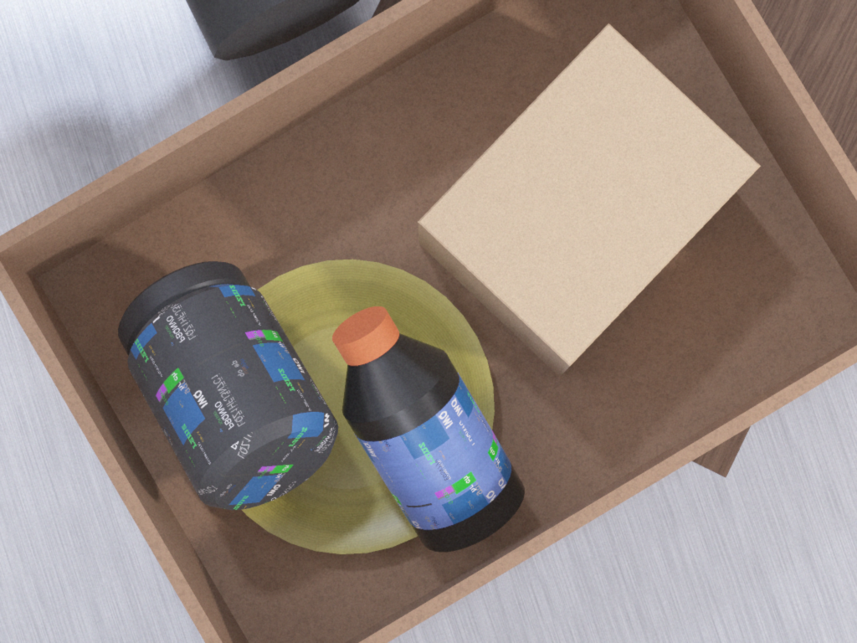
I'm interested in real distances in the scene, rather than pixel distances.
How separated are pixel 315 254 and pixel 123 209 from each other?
10.8cm

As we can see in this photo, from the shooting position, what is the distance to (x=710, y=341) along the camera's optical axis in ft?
4.138

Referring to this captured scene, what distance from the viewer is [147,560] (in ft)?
4.122

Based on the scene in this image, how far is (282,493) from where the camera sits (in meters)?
1.200

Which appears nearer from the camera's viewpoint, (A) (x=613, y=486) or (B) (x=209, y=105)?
(A) (x=613, y=486)

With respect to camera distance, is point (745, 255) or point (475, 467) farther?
point (745, 255)

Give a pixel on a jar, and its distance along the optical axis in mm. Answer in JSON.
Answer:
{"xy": [226, 386], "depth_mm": 1153}

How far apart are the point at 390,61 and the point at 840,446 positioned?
0.309 m

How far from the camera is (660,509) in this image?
4.128 feet

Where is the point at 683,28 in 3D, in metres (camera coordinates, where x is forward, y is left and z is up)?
(1.274, -0.135, 0.155)

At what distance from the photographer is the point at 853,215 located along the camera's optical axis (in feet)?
3.849

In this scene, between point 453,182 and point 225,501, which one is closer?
point 225,501

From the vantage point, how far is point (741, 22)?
1.167 metres

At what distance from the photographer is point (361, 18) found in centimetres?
127.9

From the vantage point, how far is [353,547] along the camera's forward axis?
1.236 metres

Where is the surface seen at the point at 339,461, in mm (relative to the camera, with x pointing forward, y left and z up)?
(1252, 46, -73)

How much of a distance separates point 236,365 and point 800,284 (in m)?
0.309

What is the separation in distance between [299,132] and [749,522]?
0.312m

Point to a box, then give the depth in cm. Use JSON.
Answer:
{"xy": [584, 199], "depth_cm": 117.0}
